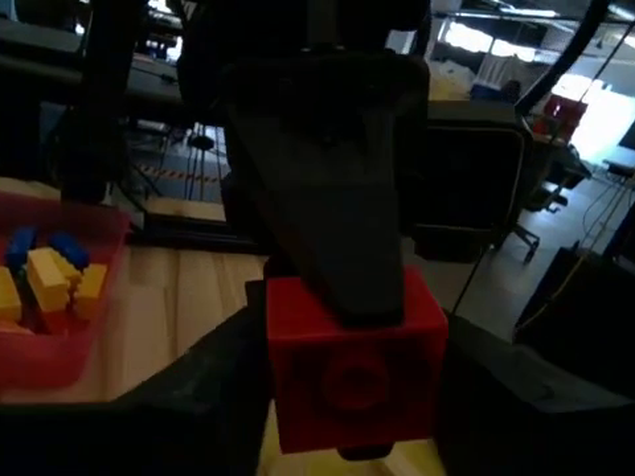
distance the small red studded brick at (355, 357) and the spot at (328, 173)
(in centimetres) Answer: 4.5 cm
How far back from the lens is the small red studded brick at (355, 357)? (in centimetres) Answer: 7.8 cm
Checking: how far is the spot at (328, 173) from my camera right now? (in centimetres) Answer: 10.3 cm
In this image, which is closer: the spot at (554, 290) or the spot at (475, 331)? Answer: The spot at (475, 331)
